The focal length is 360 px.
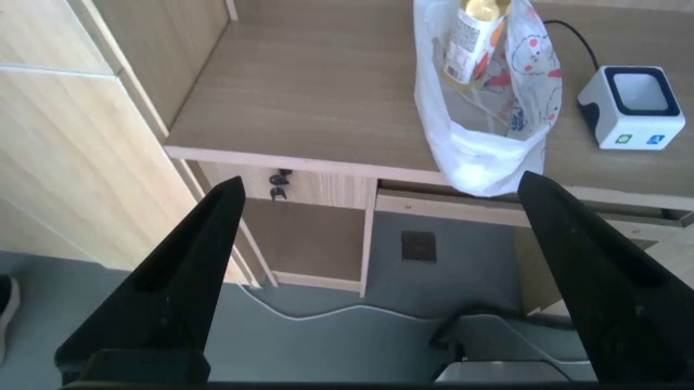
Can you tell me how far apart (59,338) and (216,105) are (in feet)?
3.300

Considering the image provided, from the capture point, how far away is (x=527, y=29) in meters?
0.549

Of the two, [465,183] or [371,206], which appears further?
[371,206]

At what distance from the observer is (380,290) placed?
3.735 feet

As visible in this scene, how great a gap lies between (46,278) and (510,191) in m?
1.429

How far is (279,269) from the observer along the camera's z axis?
1.034m

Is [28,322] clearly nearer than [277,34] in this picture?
No

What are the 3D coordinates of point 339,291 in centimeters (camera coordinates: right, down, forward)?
(-2.9, 28.3, 113.6)

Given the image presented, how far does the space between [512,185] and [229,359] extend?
0.920m

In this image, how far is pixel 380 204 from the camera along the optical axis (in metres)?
0.617

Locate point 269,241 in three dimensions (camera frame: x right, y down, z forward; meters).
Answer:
(-0.214, 0.103, 0.962)

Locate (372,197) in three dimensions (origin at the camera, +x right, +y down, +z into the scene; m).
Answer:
(0.039, -0.008, 0.598)

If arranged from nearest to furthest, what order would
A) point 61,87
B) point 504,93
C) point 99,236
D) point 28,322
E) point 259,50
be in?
1. point 61,87
2. point 504,93
3. point 259,50
4. point 99,236
5. point 28,322

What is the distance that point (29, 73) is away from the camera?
1.453ft

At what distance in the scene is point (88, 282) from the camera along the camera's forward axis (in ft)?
3.838

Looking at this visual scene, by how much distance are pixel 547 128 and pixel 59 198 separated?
89.1 cm

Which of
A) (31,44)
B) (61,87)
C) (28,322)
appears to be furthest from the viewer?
(28,322)

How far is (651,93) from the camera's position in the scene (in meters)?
0.502

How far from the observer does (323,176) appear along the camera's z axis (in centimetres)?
55.2

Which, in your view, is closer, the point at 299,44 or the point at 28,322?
the point at 299,44

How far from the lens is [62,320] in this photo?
3.585ft

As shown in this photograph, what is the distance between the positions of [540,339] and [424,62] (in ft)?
3.171

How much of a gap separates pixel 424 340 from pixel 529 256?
0.414 m
